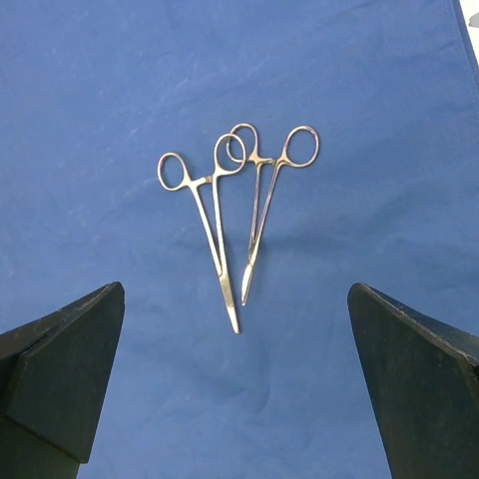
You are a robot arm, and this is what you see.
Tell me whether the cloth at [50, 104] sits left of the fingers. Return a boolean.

True

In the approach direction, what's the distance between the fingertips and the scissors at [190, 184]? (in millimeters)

Approximately 136 millimeters

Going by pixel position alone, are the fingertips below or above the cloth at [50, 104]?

Below

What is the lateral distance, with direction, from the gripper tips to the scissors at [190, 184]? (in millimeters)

35 millimeters left

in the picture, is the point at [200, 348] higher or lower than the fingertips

Lower

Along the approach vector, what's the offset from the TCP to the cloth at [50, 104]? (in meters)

Approximately 0.218 meters

